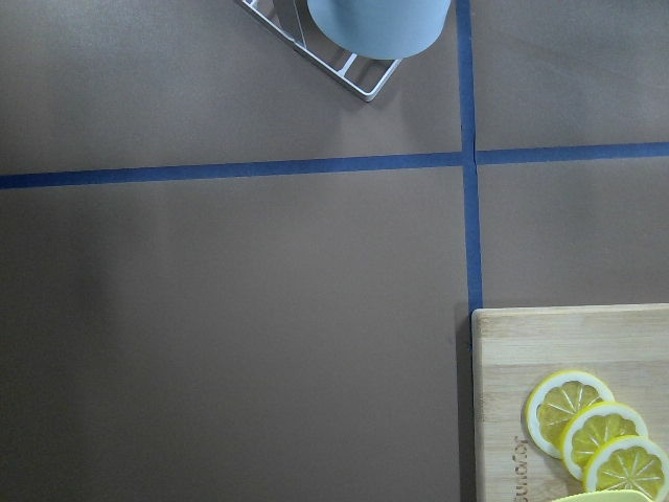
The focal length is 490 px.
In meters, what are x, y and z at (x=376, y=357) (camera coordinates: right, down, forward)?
(0.029, 0.073, 0.342)

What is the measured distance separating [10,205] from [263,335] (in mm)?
207

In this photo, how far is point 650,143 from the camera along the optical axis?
33.5 cm

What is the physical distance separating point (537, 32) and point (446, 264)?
173 millimetres

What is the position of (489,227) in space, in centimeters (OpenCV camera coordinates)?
(10.8, -1.8, 34.0)

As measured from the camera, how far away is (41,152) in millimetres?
352

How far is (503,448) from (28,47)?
43.8cm

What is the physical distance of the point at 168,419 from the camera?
347 mm

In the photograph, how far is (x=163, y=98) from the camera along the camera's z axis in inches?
13.72

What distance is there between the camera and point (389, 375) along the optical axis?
0.34 metres

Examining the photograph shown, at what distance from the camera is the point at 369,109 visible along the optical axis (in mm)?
343

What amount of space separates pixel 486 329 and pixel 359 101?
180 millimetres

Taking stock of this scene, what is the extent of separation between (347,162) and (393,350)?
0.14 m

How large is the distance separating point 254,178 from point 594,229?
0.787ft

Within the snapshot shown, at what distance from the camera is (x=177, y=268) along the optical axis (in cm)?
34.8

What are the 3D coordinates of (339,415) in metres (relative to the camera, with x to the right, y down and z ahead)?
(0.003, 0.114, 0.343)

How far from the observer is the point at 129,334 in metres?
0.35

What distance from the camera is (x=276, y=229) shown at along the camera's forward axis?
34.5 cm
